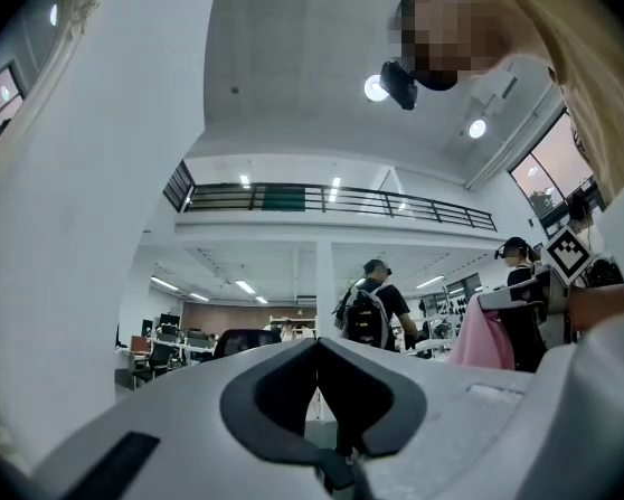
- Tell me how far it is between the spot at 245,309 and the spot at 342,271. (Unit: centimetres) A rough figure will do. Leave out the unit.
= 485
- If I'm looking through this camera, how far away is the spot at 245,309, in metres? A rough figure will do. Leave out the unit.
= 6.76
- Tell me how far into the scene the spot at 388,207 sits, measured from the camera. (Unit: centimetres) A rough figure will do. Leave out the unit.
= 317
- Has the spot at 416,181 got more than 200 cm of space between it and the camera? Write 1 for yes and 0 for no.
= 1
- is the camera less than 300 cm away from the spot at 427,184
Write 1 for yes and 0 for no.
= 0
